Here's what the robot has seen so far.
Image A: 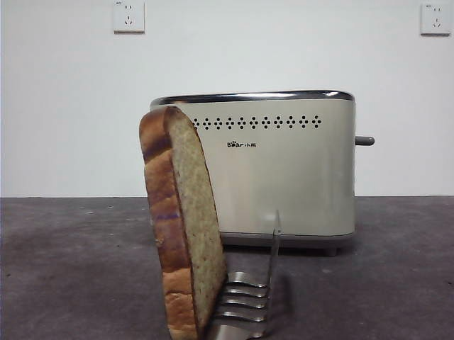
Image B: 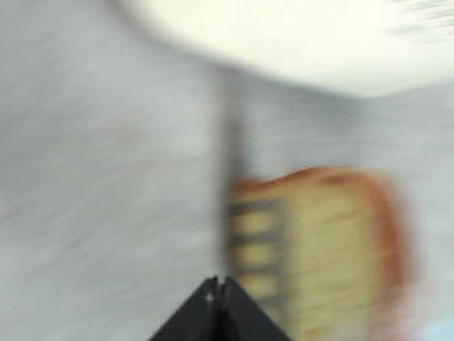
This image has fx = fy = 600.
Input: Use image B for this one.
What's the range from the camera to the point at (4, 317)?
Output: 29.1 centimeters
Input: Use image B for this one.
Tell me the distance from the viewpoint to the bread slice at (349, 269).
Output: 30.3 centimeters
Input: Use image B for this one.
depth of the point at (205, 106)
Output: 38.1 centimeters
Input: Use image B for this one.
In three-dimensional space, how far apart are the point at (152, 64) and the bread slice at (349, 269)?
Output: 16.4 centimeters
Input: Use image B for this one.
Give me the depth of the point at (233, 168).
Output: 39.1 centimeters
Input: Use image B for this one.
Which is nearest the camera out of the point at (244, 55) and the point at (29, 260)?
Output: the point at (29, 260)
